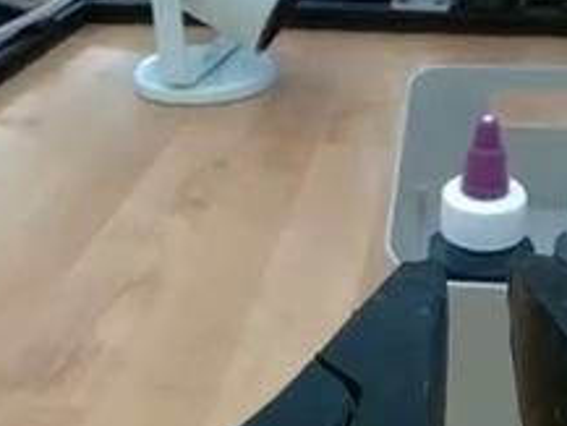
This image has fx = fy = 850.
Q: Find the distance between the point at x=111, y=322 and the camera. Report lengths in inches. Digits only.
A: 15.7
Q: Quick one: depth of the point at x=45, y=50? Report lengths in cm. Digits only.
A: 73.0
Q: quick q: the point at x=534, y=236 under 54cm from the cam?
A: Yes
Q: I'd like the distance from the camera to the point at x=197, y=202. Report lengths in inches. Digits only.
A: 19.4
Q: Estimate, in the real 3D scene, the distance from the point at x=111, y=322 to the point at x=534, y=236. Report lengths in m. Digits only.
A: 0.210
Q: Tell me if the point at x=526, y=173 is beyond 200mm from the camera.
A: Yes
